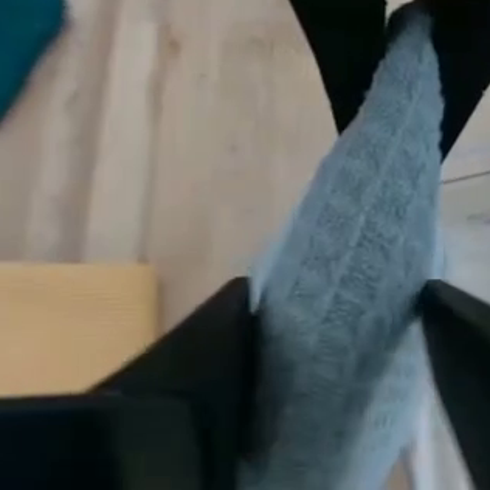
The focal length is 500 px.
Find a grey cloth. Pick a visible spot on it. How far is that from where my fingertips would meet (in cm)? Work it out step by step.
Where the fingertips would meet: pixel (345, 299), depth ≈ 10.9 cm
Grey cloth: pixel (345, 273), depth ≈ 9.2 cm
Forward = object depth − fingertip depth = 9.2 − 10.9 = -1.7 cm
Right of the fingertips ≈ -0.2 cm
Down from the fingertips ≈ -0.8 cm
Total distance = √(forward² + right² + down²) = √((-1.7)² + (-0.2)² + (-0.8)²) = 1.9 cm
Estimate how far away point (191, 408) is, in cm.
5.7
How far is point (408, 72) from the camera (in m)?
0.09
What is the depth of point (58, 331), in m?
0.33
